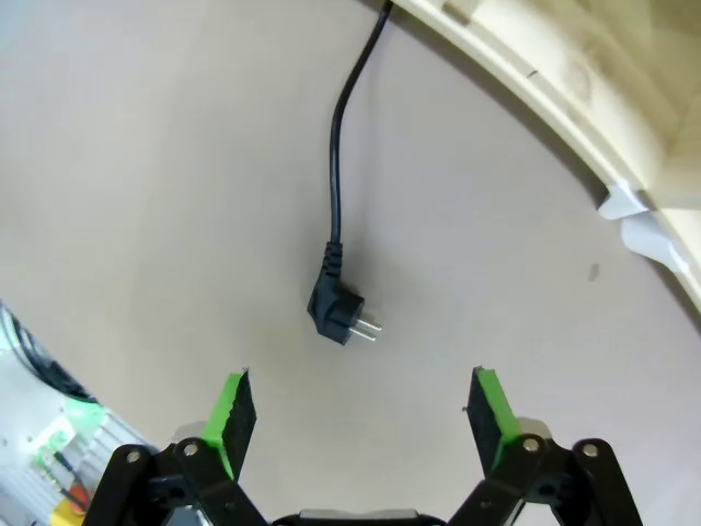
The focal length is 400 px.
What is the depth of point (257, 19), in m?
0.262
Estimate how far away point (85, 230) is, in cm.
27.8
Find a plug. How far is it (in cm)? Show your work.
Location: (334, 307)
Opposite edges: (308, 311), (350, 291)
Size in pixels = √((350 - 308)² + (311 - 291)²) = 47 px
Real size ≈ 3.2 cm
Distance from the camera = focal length · real size / size in pixels = 400 · 3.2 / 47 = 27.2 cm
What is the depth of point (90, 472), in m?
0.463
